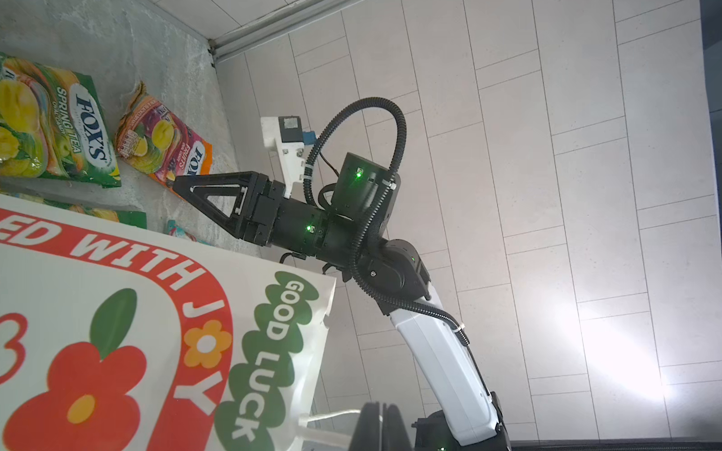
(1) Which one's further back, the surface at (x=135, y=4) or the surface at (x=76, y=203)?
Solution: The surface at (x=135, y=4)
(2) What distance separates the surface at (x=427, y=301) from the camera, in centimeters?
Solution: 34 centimeters
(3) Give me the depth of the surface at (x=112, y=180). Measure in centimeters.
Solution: 43 centimeters
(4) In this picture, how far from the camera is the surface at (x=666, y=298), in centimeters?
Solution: 59 centimeters
